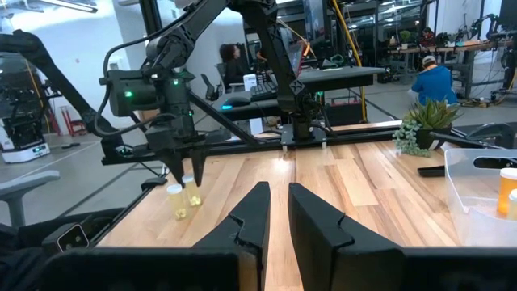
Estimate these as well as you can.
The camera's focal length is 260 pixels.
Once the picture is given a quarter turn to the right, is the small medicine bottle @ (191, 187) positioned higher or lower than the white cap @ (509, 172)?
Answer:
Higher
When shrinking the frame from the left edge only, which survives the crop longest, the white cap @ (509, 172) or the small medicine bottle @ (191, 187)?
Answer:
The white cap
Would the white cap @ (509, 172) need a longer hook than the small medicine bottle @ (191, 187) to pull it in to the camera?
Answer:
No
